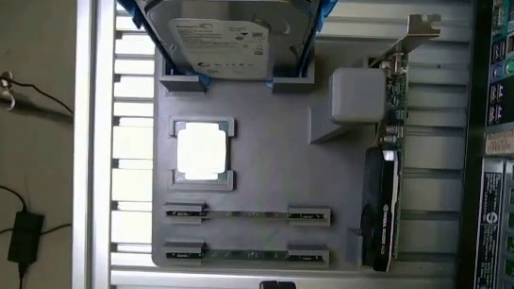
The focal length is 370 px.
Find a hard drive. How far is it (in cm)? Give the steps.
Position in the image: (223, 20)
Edges: (133, 17), (322, 19)
Size in the image = √((322 - 133)² + (19 - 17)²) = 189 px
Physical size ≈ 10.9 cm
Distance from the camera = focal length × physical size / size in the image = 370 × 10.9 / 189 = 21.3 cm
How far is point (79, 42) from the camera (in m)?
0.345
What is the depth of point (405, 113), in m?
0.256
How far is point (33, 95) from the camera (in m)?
1.219
